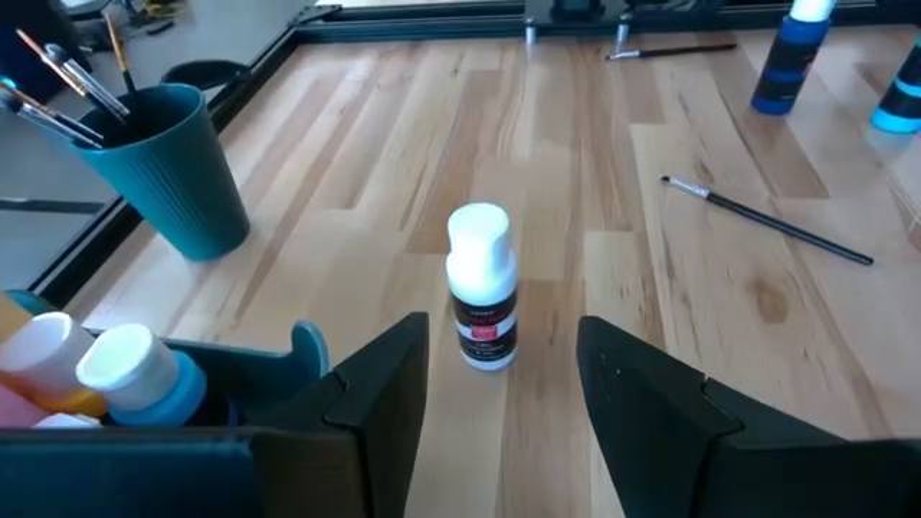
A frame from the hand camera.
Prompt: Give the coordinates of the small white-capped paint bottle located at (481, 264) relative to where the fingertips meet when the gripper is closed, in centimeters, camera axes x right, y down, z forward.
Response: [-0.2, -1.8, 9.6]

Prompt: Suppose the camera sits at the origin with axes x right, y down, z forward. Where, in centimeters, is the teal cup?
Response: [-18.4, -5.7, 28.5]

